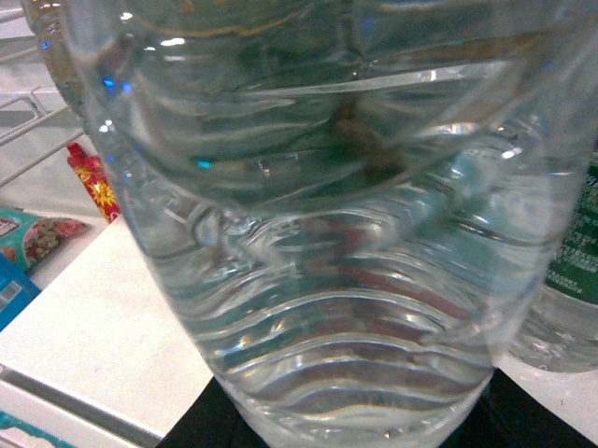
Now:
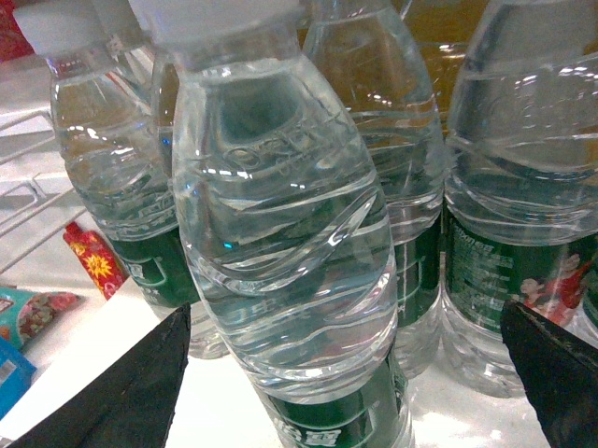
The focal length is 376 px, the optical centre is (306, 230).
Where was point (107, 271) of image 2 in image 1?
[113, 200]
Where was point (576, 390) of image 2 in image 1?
on the gripper
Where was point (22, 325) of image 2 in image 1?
[28, 248]
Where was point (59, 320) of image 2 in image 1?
[65, 246]
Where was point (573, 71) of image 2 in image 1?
out of view
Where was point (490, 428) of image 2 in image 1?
hidden
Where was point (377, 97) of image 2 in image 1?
out of view
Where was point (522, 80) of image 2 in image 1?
out of view
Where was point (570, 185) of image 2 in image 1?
out of view
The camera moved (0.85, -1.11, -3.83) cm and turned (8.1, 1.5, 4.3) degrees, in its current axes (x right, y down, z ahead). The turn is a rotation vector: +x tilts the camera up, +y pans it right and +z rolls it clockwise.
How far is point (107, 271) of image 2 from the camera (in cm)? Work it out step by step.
Same point in image 1: (113, 200)
Lens distortion: small
With the camera's turn undone = (113, 200) rotated by (-8.1, -1.5, -4.3) degrees = (100, 268)
Parallax in x = 100 - 107 = -7 px, too small to triangulate
Depth: about 67.0 cm
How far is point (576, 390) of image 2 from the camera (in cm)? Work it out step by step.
Same point in image 1: it moves with the camera, so can't triangulate
Depth: about 7.5 cm
